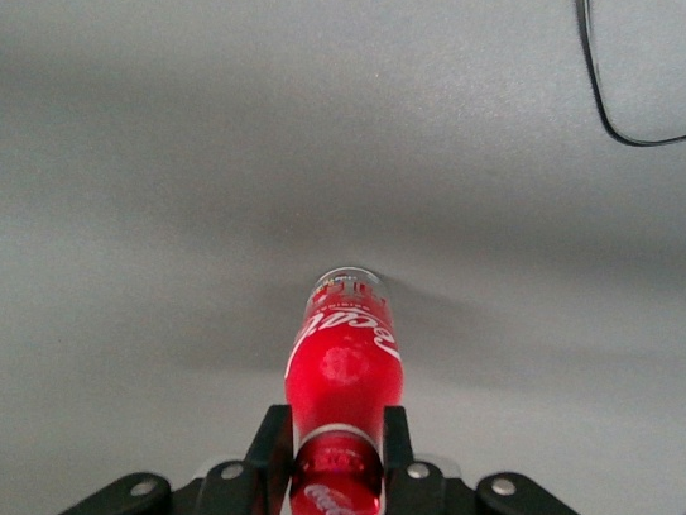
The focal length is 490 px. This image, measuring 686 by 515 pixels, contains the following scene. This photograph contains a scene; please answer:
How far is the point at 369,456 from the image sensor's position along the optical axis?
13.7 cm

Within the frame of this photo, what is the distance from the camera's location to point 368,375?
17.3cm

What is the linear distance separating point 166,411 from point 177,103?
0.203 metres

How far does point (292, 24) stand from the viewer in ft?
0.947

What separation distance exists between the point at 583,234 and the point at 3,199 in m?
0.368

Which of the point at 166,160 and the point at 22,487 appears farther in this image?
the point at 22,487

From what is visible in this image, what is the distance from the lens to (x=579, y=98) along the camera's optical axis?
28.6 cm

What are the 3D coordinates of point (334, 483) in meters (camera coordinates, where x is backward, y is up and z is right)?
(-0.130, -0.061, -0.002)

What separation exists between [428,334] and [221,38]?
0.728ft

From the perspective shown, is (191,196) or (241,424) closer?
(191,196)

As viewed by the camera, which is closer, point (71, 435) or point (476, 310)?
point (476, 310)

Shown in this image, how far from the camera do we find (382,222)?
30.5 cm

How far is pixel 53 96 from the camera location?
0.303 meters

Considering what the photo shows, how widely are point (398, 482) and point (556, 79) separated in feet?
0.867

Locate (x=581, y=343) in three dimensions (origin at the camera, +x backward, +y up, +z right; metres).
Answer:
(-0.311, -0.056, 0.156)

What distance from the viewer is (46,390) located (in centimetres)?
33.6

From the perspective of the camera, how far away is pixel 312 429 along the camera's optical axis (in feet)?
0.510
